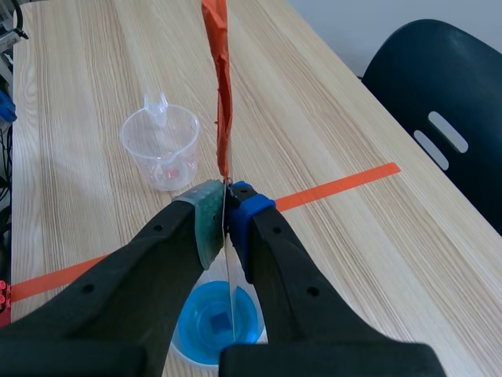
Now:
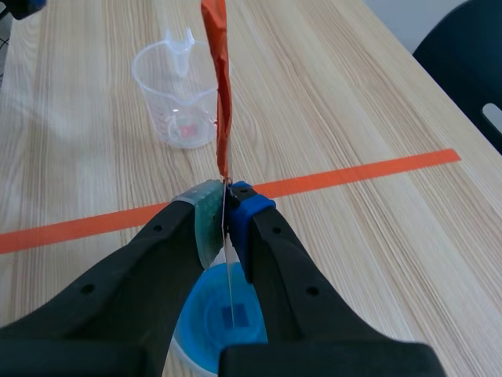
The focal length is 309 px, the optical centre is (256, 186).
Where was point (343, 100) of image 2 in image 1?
[300, 130]
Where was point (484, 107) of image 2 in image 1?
[428, 117]
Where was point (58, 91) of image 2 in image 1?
[60, 151]
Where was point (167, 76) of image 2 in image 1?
[149, 133]
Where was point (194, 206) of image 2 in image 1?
on the gripper
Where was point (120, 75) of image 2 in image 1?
[110, 131]
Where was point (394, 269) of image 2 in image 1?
[345, 270]
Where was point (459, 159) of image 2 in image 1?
[399, 170]
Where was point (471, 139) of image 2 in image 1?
[409, 152]
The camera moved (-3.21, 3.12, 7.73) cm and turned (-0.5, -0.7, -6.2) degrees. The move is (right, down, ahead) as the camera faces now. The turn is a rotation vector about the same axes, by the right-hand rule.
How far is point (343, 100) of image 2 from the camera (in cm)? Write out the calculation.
Match in image 1: (300, 130)
Lens distortion: small
With the camera's turn undone = (300, 130) rotated by (0.5, 0.7, 6.2) degrees = (310, 132)
Disparity in x = 310 − 343 = -33 px
Pixels from centre = 310 − 256 = 54 px
Depth = (focal length × move right − pixels from centre × move ahead) / disparity = (309 × (-3.21) − 54 × 7.73) / (-33) = (-991.89 − 417.42) / (-33) = -1409.31 / (-33) = 42.7 cm
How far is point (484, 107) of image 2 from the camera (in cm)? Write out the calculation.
Match in image 1: (428, 117)
Lens distortion: small
With the camera's turn undone = (428, 117) rotated by (0.5, 0.7, 6.2) degrees = (440, 133)
Disparity in x = 440 − 484 = -44 px
Pixels from centre = 440 − 256 = 184 px
Depth = (focal length × move right − pixels from centre × move ahead) / disparity = (309 × (-3.21) − 184 × 7.73) / (-44) = (-991.89 − 1422.32) / (-44) = -2414.21 / (-44) = 54.9 cm
